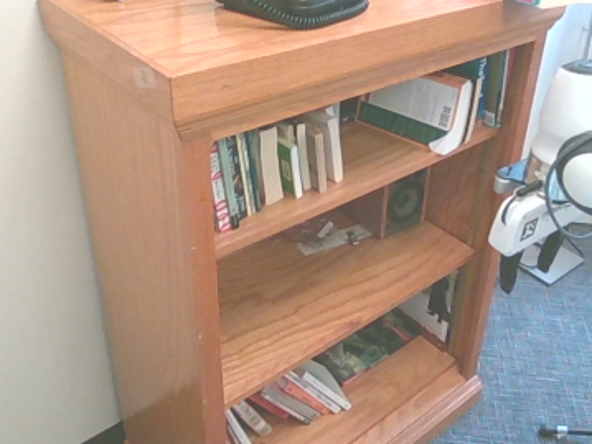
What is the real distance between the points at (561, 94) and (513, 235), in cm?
18.9
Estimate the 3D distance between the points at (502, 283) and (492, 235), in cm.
11.7
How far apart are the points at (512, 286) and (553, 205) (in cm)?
14.0
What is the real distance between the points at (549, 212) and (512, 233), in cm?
7.9
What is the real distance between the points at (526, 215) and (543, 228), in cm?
6.7
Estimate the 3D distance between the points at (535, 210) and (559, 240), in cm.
14.5
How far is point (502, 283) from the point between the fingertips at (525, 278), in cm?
5.1
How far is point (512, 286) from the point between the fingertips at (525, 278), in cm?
5.5
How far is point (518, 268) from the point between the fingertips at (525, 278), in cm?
7.0
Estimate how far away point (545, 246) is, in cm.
99.6
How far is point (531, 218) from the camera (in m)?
0.87
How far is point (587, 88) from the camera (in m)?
0.79
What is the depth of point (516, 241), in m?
0.87
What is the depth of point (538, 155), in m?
0.86
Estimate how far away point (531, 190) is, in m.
0.86
